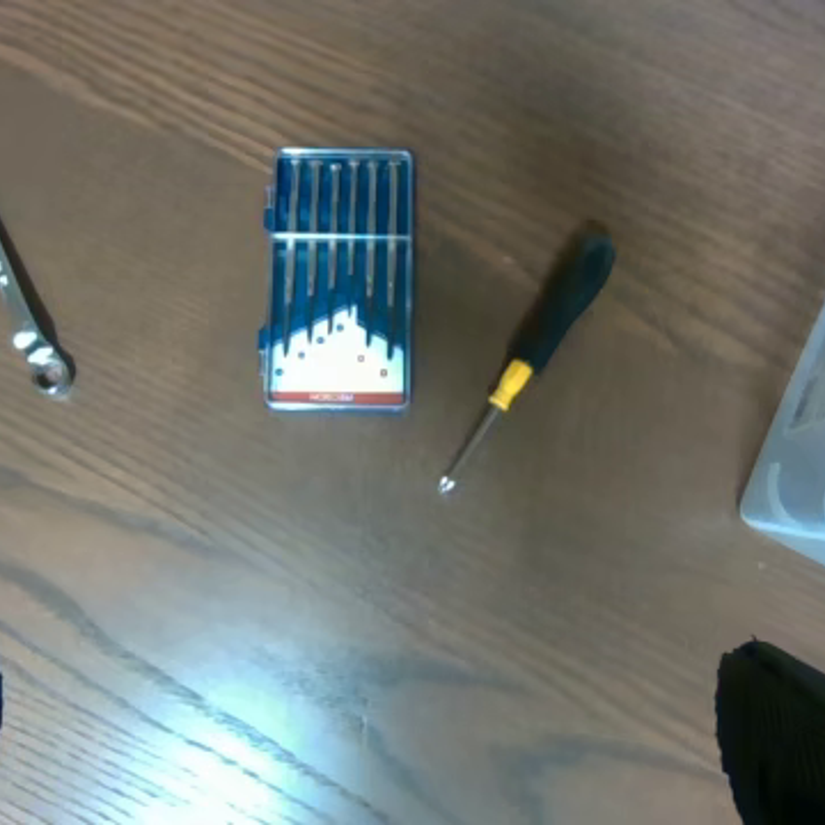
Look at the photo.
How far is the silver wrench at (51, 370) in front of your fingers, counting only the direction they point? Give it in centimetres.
27.1 cm
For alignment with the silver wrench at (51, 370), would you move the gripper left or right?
left
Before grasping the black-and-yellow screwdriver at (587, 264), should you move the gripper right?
yes
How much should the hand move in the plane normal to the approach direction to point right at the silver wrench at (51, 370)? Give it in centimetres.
left by 15.4 cm, down by 7.2 cm
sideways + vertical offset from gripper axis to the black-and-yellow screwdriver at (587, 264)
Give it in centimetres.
right by 11.5 cm, down by 2.6 cm
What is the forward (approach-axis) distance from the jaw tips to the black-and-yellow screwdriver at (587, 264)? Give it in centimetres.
30.1 cm
